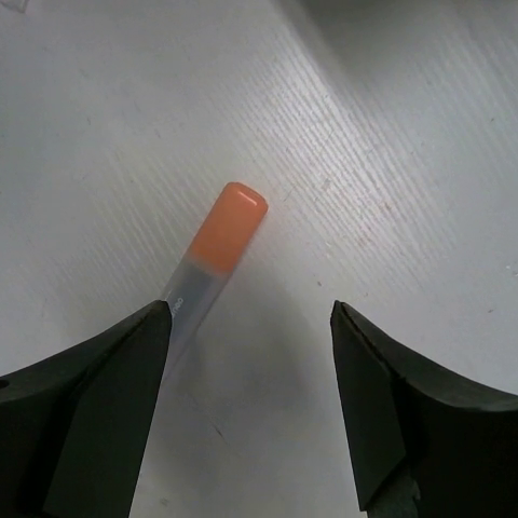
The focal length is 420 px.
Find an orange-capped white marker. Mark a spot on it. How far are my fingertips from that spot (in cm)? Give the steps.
Where the fingertips would meet: pixel (250, 312), depth ≈ 14.9 cm
Orange-capped white marker: pixel (230, 226), depth ≈ 20.4 cm
Forward = object depth - fingertip depth = 20.4 - 14.9 = 5.5 cm
Right of the fingertips ≈ -1.2 cm
Down from the fingertips ≈ -3.6 cm
Distance = sqrt(forward^2 + right^2 + down^2) = sqrt(5.5^2 + (-1.2)^2 + (-3.6)^2) = 6.7 cm
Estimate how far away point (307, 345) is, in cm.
22.4
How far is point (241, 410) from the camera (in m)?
0.228
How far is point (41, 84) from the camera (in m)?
0.216
